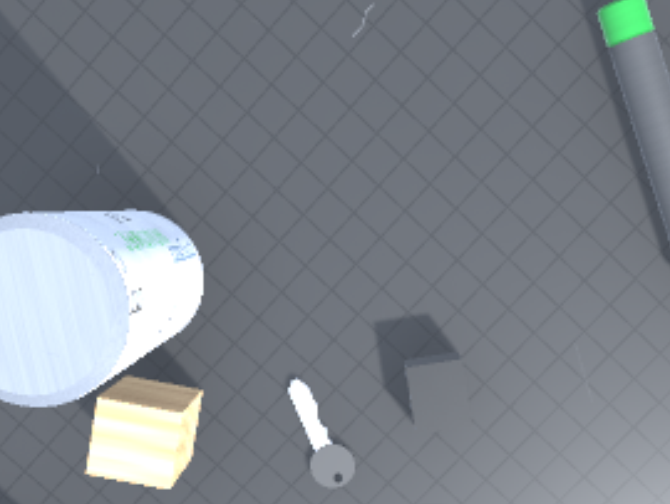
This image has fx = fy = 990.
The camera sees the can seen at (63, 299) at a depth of 10.5 inches.
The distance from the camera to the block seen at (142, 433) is 14.0 inches.
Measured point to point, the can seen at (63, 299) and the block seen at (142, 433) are 4.1 inches apart.
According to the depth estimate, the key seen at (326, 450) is 15.7 inches from the camera.
